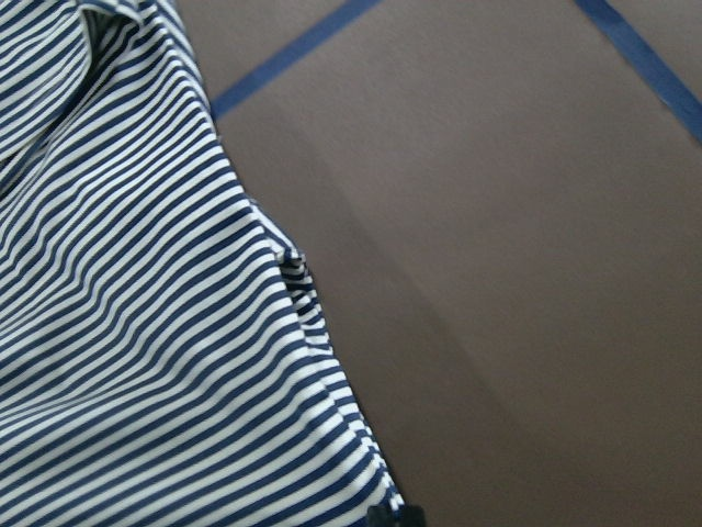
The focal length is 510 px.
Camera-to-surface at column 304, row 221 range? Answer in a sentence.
The z-distance from the camera to the surface at column 304, row 221 is 21.6 centimeters.
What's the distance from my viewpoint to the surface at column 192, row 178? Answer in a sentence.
The estimated depth of the surface at column 192, row 178 from the camera is 21.5 centimeters.
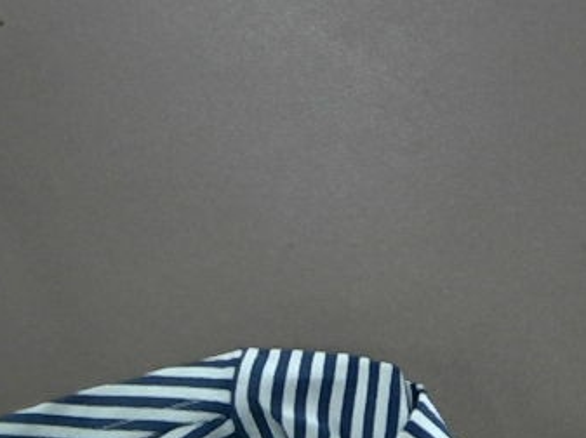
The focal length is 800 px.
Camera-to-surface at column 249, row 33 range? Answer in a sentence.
The z-distance from the camera to the surface at column 249, row 33 is 28.0 centimeters.
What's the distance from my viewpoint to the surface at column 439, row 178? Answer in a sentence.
The estimated depth of the surface at column 439, row 178 from the camera is 25.5 centimeters.
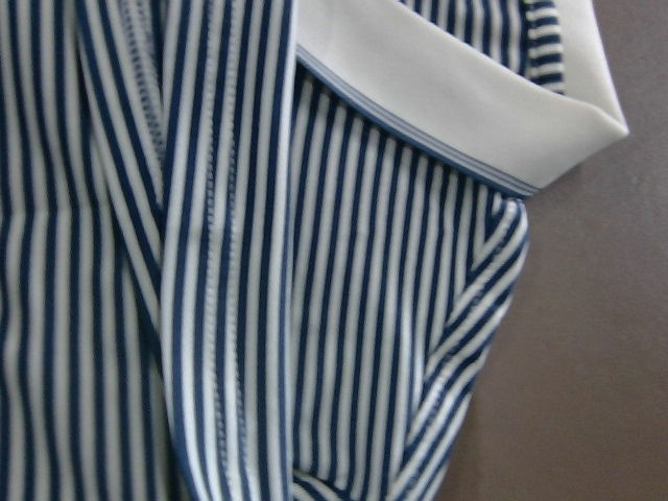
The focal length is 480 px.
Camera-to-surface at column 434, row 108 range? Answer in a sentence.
The z-distance from the camera to the surface at column 434, row 108 is 16.3 centimeters.
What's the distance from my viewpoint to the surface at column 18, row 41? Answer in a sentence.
The estimated depth of the surface at column 18, row 41 from the camera is 14.4 centimeters.
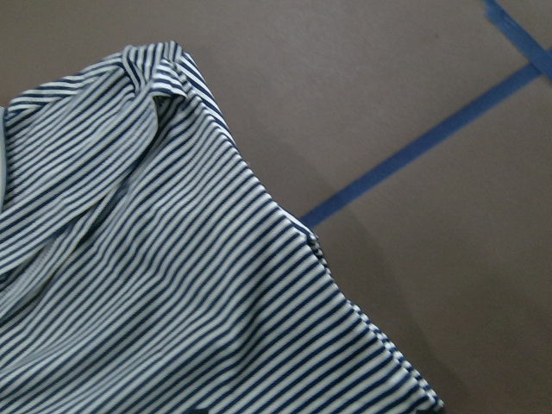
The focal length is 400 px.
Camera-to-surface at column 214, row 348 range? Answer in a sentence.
The z-distance from the camera to the surface at column 214, row 348 is 20.2 centimeters.
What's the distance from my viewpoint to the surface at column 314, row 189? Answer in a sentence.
The estimated depth of the surface at column 314, row 189 from the camera is 23.7 centimeters.
